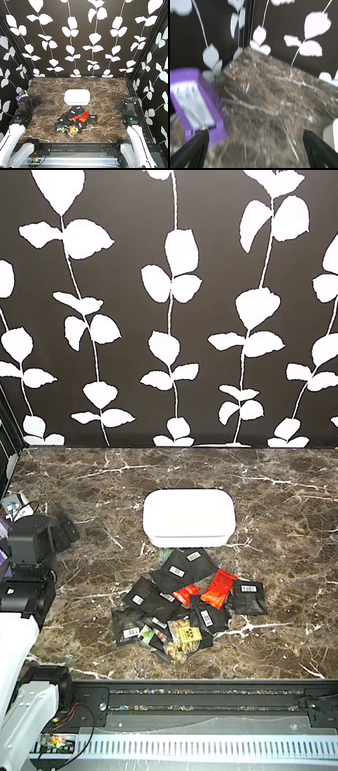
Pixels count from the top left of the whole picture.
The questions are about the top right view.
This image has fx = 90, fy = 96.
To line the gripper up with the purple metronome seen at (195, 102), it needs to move ten centimetres left.
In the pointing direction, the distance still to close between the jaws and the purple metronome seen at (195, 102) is six centimetres.
